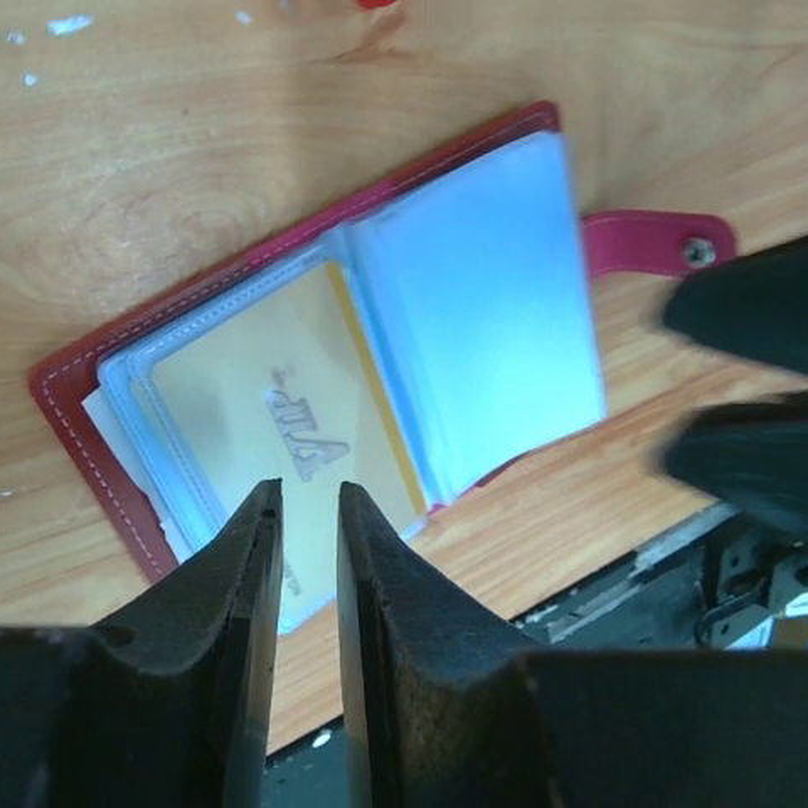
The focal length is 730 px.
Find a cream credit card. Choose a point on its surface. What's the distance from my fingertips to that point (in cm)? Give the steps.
Where the fingertips would meet: at (307, 496), depth: about 14.9 cm
Cream credit card: at (268, 388), depth: about 18.0 cm
Ahead = object depth - fingertip depth = 18.0 - 14.9 = 3.1 cm
Right of the fingertips: about -1.0 cm
Down from the fingertips: about -2.3 cm
Straight-line distance = sqrt(ahead^2 + right^2 + down^2) = sqrt(3.1^2 + (-1.0)^2 + (-2.3)^2) = 4.0 cm
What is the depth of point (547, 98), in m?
0.210
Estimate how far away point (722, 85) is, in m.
0.247
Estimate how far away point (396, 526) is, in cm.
21.6
